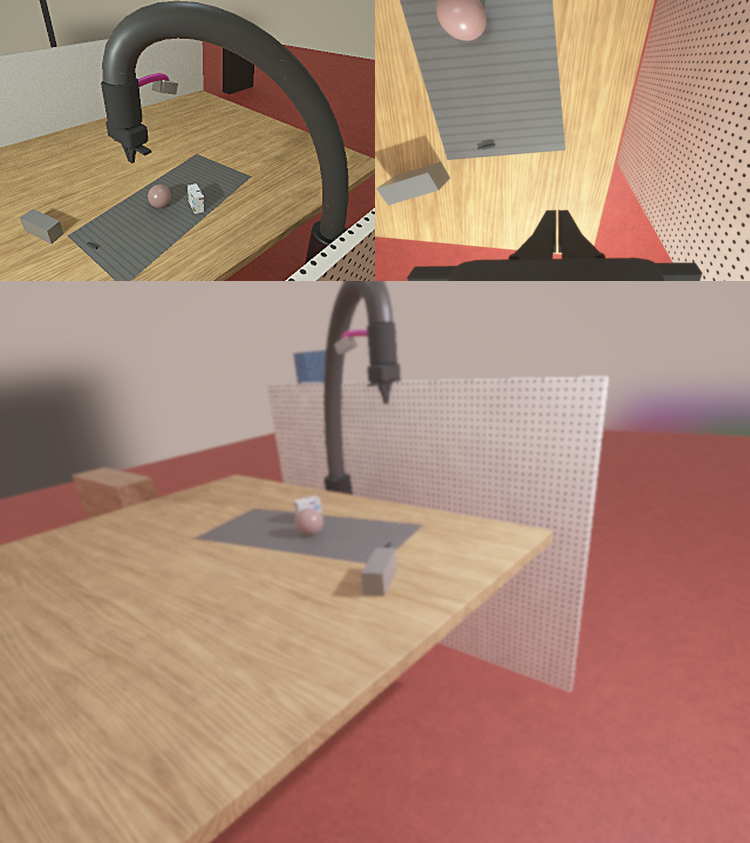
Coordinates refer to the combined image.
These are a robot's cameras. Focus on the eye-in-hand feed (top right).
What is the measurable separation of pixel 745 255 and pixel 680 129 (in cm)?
32.6

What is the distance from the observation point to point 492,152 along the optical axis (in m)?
0.43

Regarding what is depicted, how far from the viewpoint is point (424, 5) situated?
1.118 ft

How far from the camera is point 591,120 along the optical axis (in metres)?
0.41

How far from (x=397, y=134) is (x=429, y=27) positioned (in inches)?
8.33

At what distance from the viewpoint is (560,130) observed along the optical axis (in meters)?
0.41

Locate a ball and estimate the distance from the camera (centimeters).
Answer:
(461, 18), 29.1 centimeters

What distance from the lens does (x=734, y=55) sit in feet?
1.47

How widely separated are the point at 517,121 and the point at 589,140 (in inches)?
5.61

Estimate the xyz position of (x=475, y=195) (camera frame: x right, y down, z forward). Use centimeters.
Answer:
(-18.8, 12.0, 46.4)

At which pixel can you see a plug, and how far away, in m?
(486,146), 0.415 m

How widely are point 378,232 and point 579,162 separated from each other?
49.0 cm

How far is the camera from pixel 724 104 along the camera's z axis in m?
0.46

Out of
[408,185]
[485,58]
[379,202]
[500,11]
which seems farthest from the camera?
[379,202]

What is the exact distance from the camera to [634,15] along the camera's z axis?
1.145ft

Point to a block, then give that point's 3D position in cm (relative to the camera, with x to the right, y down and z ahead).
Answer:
(413, 184), at (-27.6, 8.1, 39.9)

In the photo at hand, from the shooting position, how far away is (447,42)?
14.15 inches

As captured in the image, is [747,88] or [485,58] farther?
[747,88]

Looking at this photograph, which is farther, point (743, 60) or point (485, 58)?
point (743, 60)

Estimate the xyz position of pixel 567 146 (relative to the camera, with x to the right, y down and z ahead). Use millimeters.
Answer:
(10, 11, 426)
